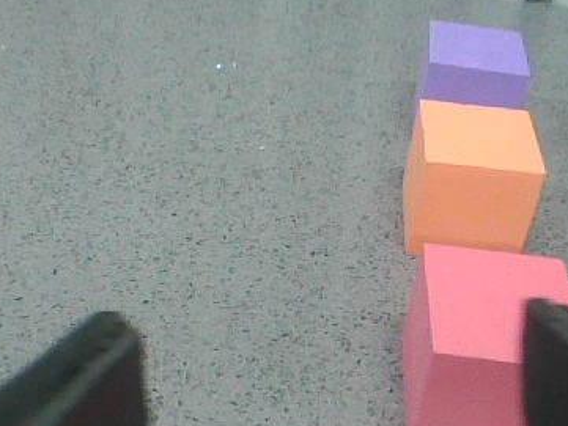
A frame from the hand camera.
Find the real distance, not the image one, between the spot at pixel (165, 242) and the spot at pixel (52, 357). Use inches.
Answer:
12 inches
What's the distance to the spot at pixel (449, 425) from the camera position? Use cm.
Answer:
30 centimeters
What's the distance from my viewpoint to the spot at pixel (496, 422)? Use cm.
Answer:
30 centimeters
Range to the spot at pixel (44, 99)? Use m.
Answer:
0.50 meters
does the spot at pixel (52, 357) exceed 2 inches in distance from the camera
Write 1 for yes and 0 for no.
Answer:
1
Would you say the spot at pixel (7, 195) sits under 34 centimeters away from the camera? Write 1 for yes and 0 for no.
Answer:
0
